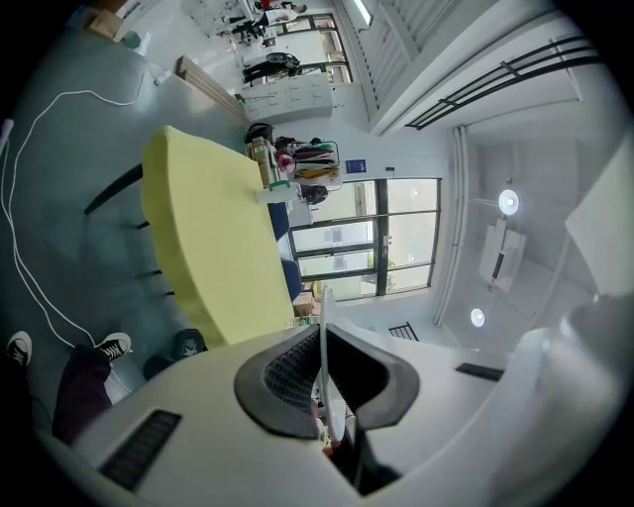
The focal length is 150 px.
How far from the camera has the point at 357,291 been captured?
4.482 meters

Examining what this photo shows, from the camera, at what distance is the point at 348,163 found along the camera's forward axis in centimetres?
300.6

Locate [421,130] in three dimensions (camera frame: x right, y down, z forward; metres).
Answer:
(2.525, -3.029, 2.629)

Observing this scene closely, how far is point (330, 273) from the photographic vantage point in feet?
13.957

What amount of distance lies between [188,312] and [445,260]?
5411 millimetres

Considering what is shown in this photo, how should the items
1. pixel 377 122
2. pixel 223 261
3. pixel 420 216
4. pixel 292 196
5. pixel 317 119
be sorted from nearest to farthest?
pixel 223 261, pixel 292 196, pixel 377 122, pixel 317 119, pixel 420 216

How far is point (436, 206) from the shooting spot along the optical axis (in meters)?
3.552

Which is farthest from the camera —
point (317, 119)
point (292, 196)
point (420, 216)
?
point (420, 216)

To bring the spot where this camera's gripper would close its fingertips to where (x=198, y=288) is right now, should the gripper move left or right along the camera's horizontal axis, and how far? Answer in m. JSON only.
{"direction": "left", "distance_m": 0.327}

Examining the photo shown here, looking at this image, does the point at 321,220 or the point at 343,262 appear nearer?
the point at 321,220

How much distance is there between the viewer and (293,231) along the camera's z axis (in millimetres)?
3810

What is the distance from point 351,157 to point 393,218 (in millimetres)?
1883

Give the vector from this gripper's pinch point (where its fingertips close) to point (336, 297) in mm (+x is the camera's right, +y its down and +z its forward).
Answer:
(534, 1347, 4431)

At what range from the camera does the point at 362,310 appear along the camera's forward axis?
429.9 cm

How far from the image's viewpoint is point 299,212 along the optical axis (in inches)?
125.03

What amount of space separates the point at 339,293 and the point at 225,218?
14.267 ft

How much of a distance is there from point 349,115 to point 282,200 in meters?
3.452

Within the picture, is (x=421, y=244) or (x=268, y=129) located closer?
(x=268, y=129)

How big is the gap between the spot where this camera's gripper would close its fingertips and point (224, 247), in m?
0.486

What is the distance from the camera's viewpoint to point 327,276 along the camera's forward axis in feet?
13.951

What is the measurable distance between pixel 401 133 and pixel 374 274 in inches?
150.88

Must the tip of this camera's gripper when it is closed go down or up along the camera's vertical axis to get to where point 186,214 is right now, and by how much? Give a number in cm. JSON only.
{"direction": "up", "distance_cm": 15.4}

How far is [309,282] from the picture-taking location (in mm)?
4296

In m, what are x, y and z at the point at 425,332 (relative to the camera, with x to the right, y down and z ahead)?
(3.601, 2.695, 4.087)

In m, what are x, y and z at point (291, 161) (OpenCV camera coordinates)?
(-0.447, -1.498, 2.220)

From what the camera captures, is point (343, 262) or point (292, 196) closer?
point (292, 196)

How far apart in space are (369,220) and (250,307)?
3.698 meters
